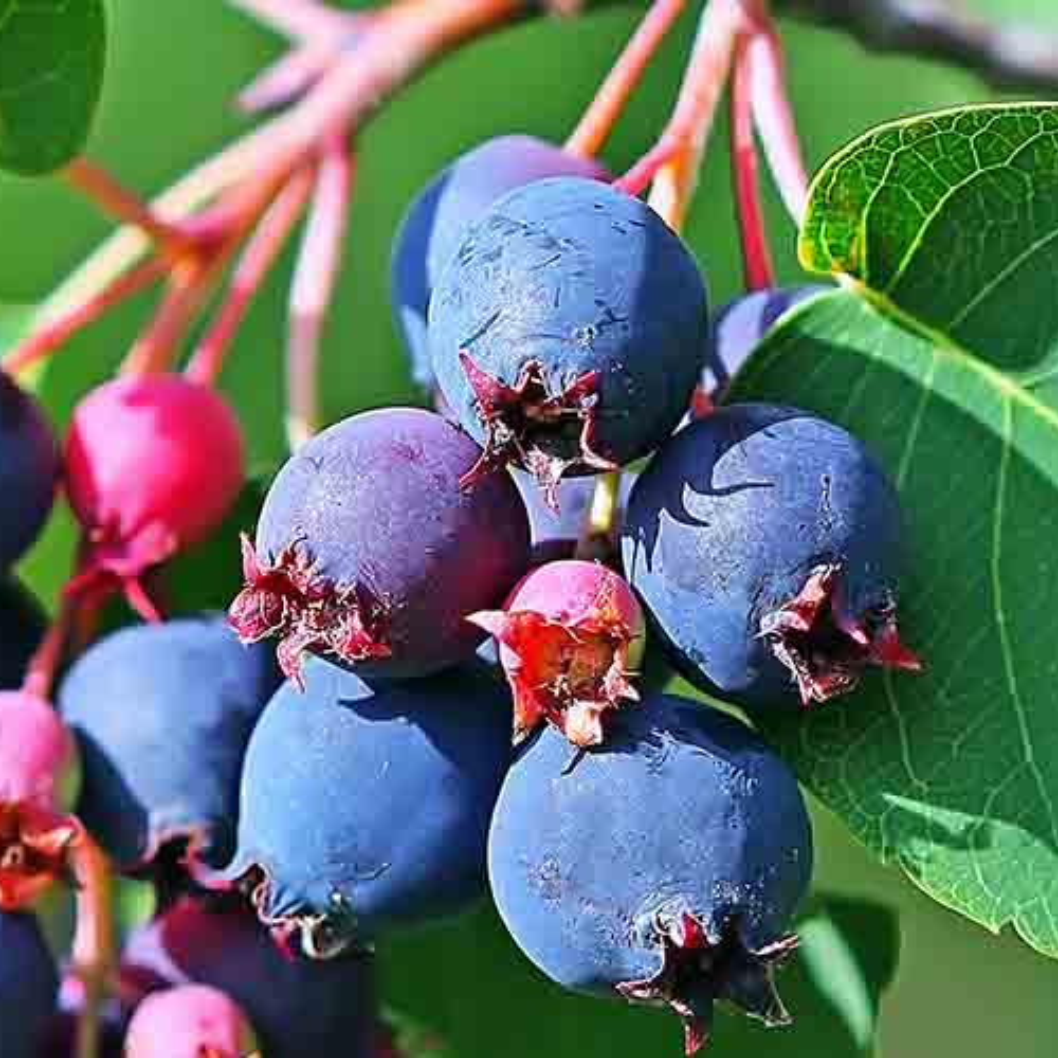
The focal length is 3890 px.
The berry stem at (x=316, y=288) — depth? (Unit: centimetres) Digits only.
17.8

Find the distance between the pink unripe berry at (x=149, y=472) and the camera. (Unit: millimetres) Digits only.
165

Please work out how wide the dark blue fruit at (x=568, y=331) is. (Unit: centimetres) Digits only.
1.1

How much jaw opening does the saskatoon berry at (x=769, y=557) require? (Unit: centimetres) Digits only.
1.1

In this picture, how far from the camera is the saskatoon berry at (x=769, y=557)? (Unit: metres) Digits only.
0.136

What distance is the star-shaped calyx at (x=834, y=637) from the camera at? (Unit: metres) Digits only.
0.138

